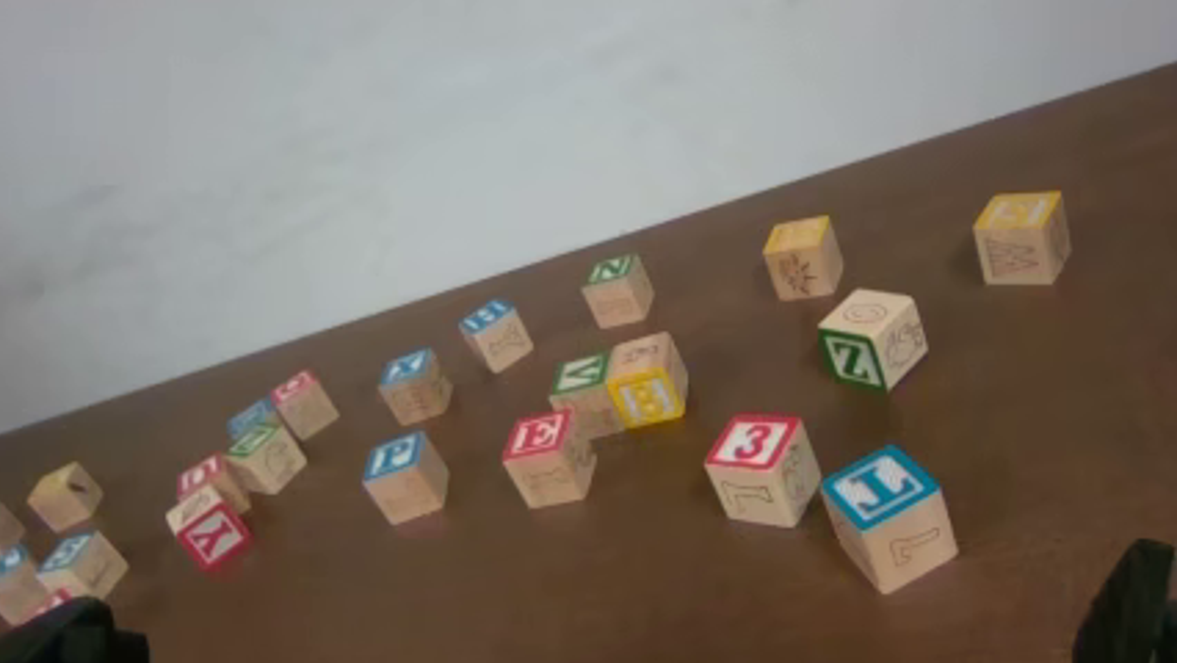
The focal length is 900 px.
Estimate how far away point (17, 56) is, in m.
0.66
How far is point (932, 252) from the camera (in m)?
0.46
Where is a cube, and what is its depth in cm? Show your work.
Location: (885, 495)
Edges: (862, 462), (922, 574)
Apparent size = sqrt((922 - 862)^2 + (574 - 462)^2) = 127 px
Actual size ≈ 4.1 cm
Distance from the camera = focal length * actual size / apparent size = 900 * 4.1 / 127 = 29.1 cm
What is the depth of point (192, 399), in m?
0.74
